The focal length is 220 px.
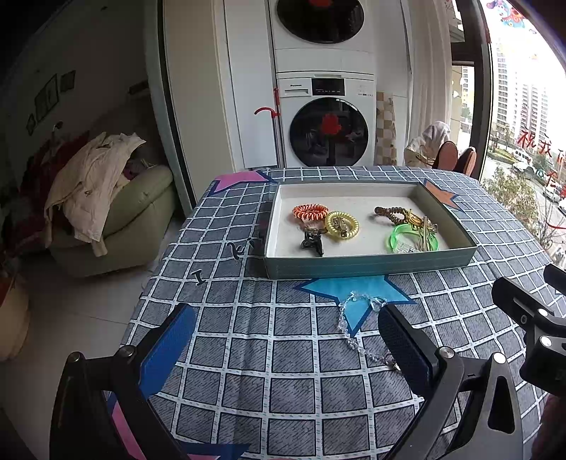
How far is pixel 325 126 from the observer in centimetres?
116.9

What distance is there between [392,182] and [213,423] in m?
0.462

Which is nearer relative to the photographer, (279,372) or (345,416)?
(345,416)

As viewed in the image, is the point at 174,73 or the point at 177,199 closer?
the point at 174,73

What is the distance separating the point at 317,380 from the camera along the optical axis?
16.1 centimetres

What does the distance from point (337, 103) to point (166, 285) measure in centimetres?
128.6

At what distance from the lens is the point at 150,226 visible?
0.870m

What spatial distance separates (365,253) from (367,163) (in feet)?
4.129

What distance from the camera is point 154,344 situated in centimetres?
6.4

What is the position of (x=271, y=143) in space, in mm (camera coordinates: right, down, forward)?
(-89, -616, 1271)

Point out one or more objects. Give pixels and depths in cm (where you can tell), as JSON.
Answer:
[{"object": "orange coil tie", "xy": [310, 211]}, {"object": "shallow grey-green tray", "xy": [368, 265], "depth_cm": 23.7}, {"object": "clasp", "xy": [352, 343], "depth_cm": 18.3}, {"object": "green bangle", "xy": [400, 236]}, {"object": "brown coil tie", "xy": [391, 213]}, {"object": "floor", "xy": [71, 311]}]

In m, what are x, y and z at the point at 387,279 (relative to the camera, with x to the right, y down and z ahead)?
(0.124, 0.045, 0.243)

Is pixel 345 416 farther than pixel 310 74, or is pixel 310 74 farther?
pixel 310 74

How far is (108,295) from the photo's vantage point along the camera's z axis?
0.931 meters

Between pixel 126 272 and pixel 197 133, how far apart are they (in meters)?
0.906

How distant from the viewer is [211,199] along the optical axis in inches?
17.92

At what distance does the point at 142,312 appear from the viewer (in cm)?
22.7

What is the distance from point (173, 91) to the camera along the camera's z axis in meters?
0.771
